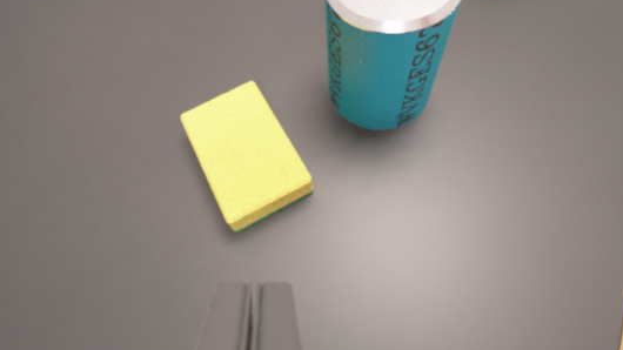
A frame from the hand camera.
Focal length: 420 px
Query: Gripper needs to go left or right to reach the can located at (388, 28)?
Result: right
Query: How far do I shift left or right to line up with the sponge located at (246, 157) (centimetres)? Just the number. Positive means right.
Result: -1.6
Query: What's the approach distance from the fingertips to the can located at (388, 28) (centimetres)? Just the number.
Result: 13.9
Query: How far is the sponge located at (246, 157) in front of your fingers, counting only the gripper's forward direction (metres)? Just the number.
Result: 0.182
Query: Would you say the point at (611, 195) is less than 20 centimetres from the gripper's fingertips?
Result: nope
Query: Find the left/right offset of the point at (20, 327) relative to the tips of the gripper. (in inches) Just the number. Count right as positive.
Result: -6.3
